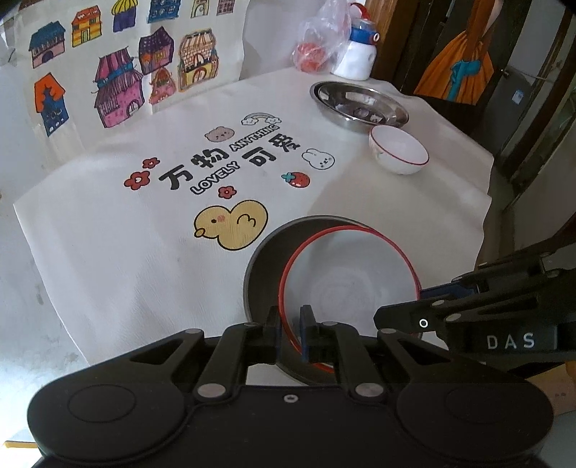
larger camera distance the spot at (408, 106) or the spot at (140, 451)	The spot at (408, 106).
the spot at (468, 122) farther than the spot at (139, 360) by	1077 mm.
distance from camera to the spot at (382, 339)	90 mm.
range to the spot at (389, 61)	618 mm.
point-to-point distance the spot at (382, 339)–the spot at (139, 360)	83 mm.
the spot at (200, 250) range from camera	225 mm.
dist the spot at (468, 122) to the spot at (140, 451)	1689 mm.
